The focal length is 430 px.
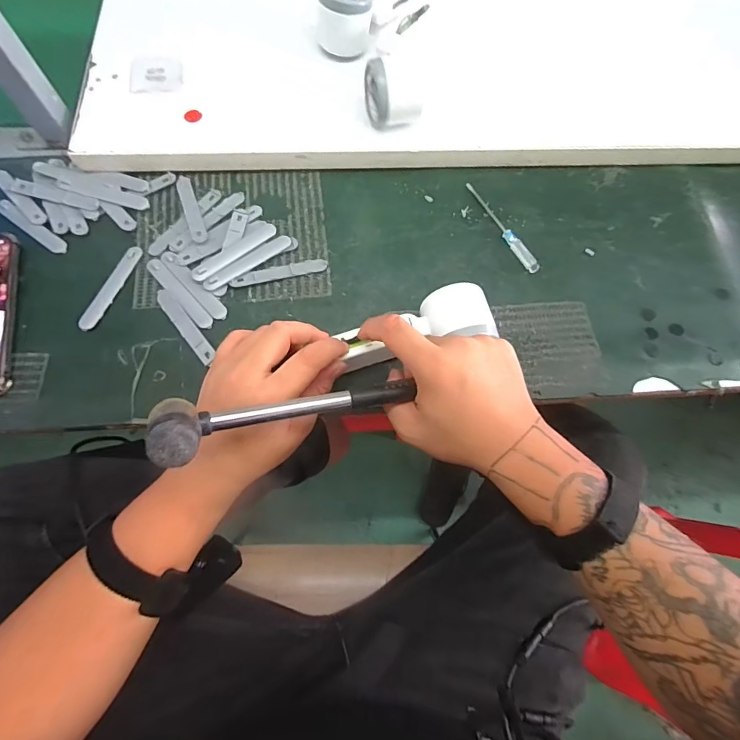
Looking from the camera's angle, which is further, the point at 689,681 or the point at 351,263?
the point at 351,263

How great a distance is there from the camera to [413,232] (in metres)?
0.448

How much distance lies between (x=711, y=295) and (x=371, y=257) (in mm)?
348

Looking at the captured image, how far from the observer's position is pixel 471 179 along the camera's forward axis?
47.3 cm

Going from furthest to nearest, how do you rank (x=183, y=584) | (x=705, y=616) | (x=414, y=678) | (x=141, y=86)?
(x=141, y=86) > (x=414, y=678) > (x=183, y=584) > (x=705, y=616)

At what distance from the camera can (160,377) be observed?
38.6 centimetres

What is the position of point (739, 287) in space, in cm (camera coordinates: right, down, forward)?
(37.9, -8.4, 43.8)

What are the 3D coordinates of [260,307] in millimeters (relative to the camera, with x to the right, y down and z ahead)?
(-106, -61, 415)

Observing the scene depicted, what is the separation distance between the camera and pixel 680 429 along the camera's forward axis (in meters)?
1.151

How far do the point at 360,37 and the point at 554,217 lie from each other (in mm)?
290

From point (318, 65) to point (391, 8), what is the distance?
0.363ft

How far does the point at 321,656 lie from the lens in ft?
1.389

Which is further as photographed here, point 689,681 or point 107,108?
point 107,108

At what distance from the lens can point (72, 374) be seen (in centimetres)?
38.2

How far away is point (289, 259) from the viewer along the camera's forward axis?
0.432m

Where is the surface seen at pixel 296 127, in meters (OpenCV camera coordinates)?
(-0.079, -0.260, 0.458)

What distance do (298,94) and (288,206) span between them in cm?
13.3

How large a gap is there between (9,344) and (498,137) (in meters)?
0.521

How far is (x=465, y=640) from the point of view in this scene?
442 millimetres

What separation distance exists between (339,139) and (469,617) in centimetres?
52.5

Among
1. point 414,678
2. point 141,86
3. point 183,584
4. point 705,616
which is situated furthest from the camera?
point 141,86

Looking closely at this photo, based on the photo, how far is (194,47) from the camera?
489 mm

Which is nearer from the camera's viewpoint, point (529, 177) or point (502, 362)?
point (502, 362)
